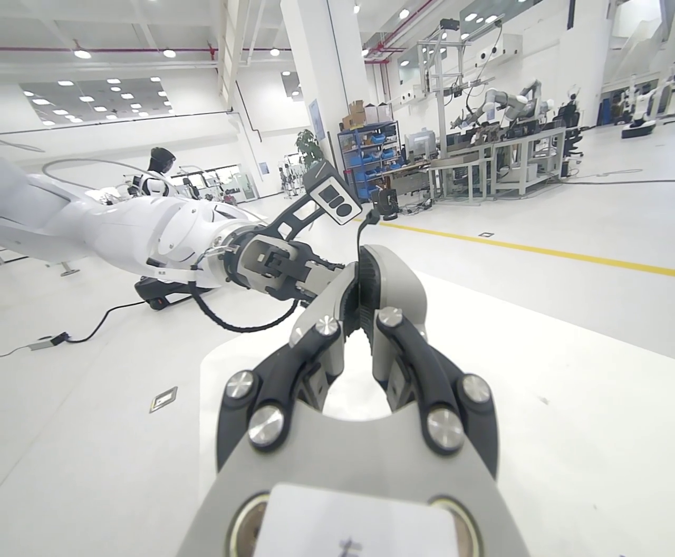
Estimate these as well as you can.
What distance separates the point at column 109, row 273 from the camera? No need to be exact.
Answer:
Approximately 410 cm
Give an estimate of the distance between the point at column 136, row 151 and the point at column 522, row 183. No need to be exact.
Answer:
Approximately 805 cm
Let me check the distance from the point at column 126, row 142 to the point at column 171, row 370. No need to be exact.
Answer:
Approximately 665 cm
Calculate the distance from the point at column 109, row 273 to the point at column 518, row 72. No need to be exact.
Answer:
Approximately 913 cm
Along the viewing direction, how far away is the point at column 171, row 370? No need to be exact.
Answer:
Approximately 161 cm
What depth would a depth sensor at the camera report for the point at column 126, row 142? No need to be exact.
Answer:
Approximately 548 cm
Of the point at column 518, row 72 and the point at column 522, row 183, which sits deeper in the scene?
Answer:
The point at column 518, row 72
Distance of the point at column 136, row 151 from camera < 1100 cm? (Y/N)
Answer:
Y
